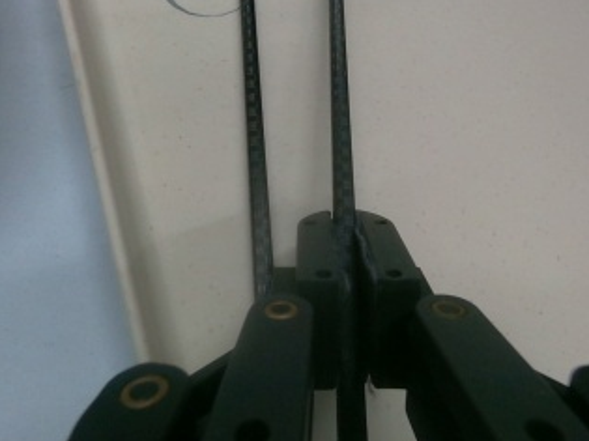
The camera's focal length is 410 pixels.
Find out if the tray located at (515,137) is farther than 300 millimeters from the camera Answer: no
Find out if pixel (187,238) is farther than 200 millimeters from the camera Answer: no
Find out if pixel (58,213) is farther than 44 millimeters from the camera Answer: yes
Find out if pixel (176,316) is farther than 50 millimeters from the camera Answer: yes
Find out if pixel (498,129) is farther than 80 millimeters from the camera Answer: yes
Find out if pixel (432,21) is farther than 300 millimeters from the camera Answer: no
